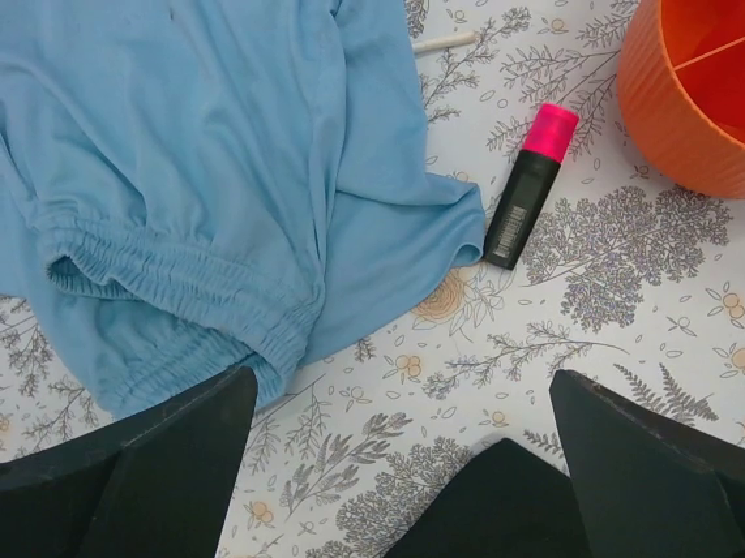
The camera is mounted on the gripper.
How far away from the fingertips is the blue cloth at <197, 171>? 0.249 metres
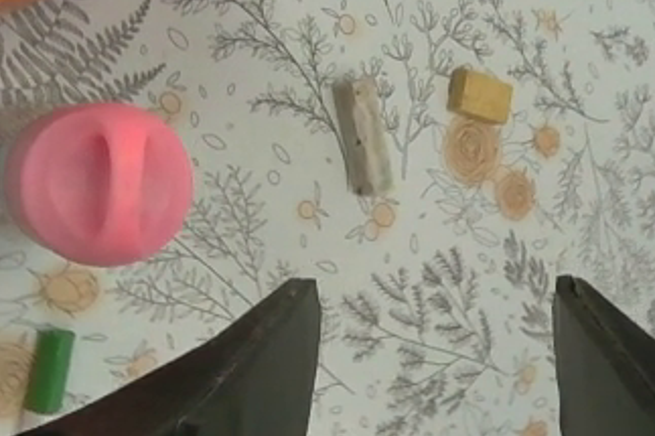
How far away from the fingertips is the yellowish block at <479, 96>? 0.274 metres
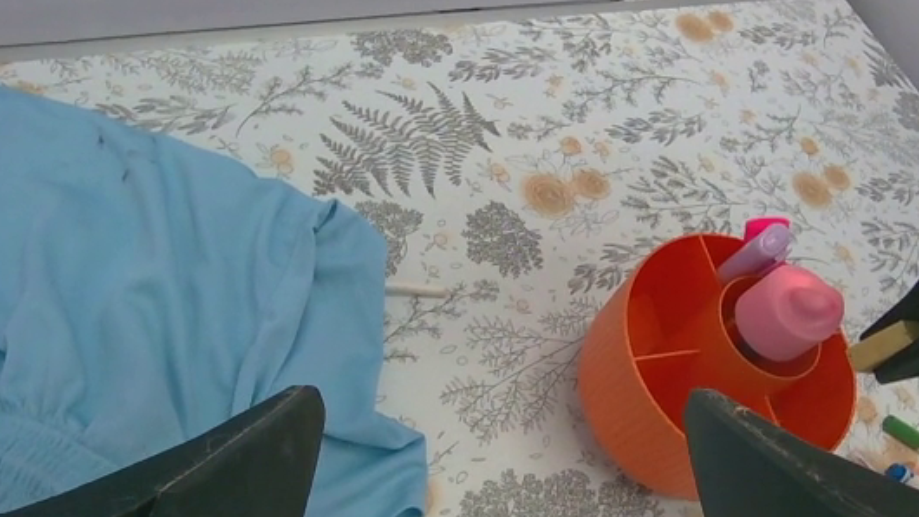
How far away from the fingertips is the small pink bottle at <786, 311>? 0.221 metres
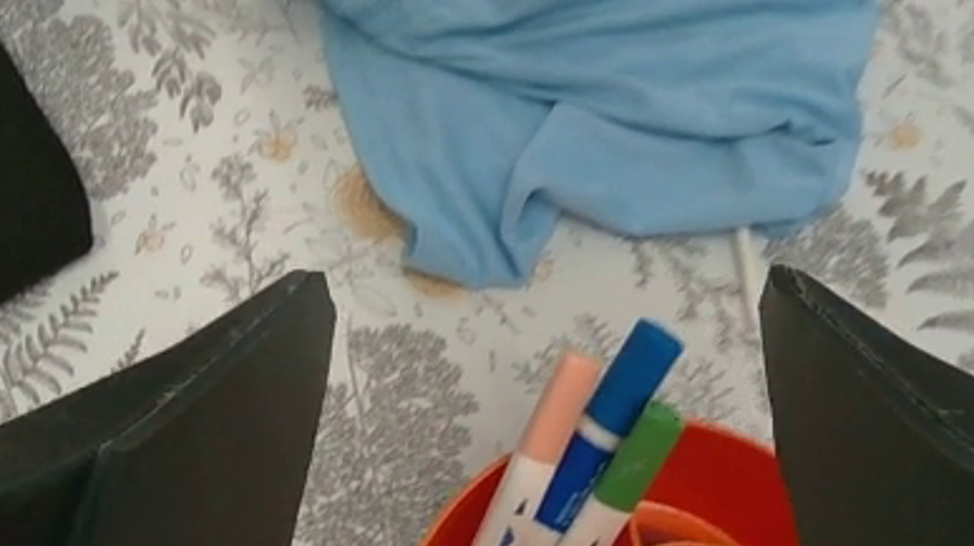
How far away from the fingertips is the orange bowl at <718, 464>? 0.170 metres
